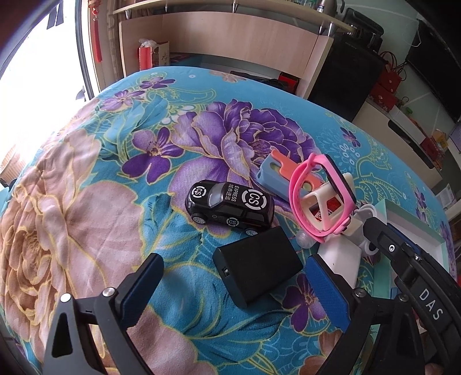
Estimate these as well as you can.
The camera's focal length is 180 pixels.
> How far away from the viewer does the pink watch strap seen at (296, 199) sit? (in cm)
13.6 cm from the camera.
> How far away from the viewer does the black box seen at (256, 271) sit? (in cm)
10.4 cm from the camera.
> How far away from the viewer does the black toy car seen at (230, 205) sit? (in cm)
12.7 cm from the camera.
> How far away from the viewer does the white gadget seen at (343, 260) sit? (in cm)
12.0 cm from the camera.
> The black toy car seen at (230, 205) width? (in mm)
That'd be about 33 mm.
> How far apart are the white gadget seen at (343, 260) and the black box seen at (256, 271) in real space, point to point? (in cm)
Roughly 7.7 cm.
